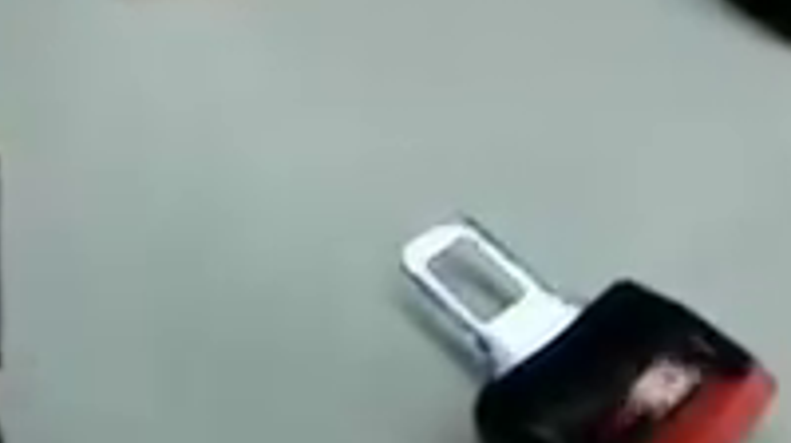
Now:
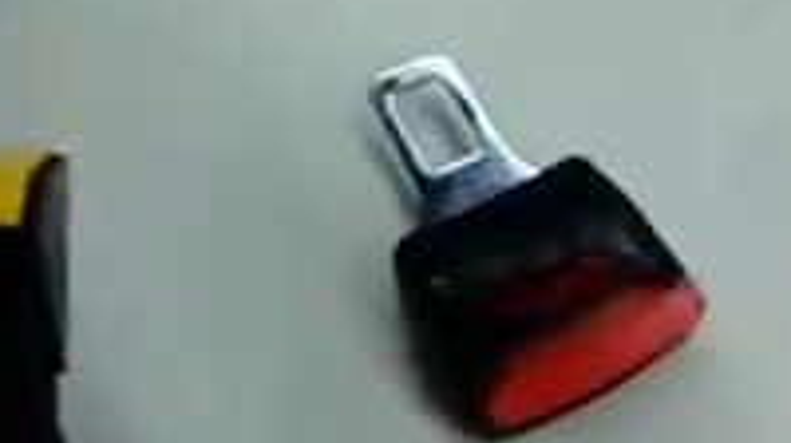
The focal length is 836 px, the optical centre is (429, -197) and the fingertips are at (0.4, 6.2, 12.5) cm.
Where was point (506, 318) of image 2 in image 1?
[609, 441]
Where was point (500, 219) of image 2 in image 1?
[571, 355]
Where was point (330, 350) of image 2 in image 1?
out of view
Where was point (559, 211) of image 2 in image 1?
[629, 334]
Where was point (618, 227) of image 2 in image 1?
[691, 333]
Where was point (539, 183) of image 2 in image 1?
[596, 314]
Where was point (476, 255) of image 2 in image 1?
[563, 393]
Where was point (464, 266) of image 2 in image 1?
[555, 404]
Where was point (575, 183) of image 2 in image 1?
[633, 306]
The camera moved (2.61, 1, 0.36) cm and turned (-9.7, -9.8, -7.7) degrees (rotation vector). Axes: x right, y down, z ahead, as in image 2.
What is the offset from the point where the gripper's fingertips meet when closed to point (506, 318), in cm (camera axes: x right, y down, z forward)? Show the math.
In image 1: (609, 441)
Lens distortion: significant, but it mostly cancels in the depth
With the camera's turn undone = (609, 441) rotated by (9.7, 9.8, 7.7) degrees = (663, 287)
Shift in x = 663 − 506 = 157 px
Pixels from centre = 663 − 429 = 234 px
Depth = (focal length × move right − pixels from centre × move ahead) ÷ shift = (836 × 2.61 − 234 × 0.36) ÷ 157 = (2181.96 − 84.24) ÷ 157 = 2097.72 ÷ 157 = 13.4 cm
Right of the camera ≈ 1.4 cm
Down from the camera ≈ 9.6 cm
Offset = (right, down, depth) − fingertips = (1.4, 9.6, 13.4) − (0.4, 6.2, 12.5) = (1.0, 3.4, 0.9) cm
If I closed now, would that point be between the fingertips? no
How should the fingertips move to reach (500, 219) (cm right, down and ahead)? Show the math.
In image 1: (571, 355)
Lens distortion: significant, but it mostly cancels in the depth
With the camera's turn undone = (571, 355) rotated by (9.7, 9.8, 7.7) degrees = (640, 208)
Shift in x = 640 − 500 = 140 px
Pixels from centre = 640 − 429 = 211 px
Depth = (focal length × move right − pixels from centre × move ahead) ÷ shift = (836 × 2.61 − 211 × 0.36) ÷ 140 = (2181.96 − 75.96) ÷ 140 = 2106 ÷ 140 = 15.0 cm
Right of the camera ≈ 1.4 cm
Down from the camera ≈ 8.2 cm
Offset = (right, down, depth) − fingertips = (1.4, 8.2, 15.0) − (0.4, 6.2, 12.5) = (1.0, 2.0, 2.5) cm
If I closed now, would that point be between the fingertips? no
